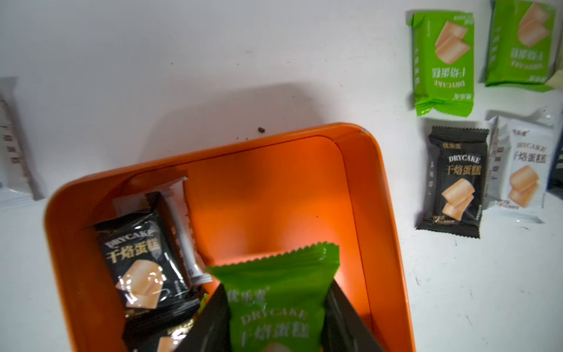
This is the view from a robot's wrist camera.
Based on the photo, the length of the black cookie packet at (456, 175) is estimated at 0.083 metres.
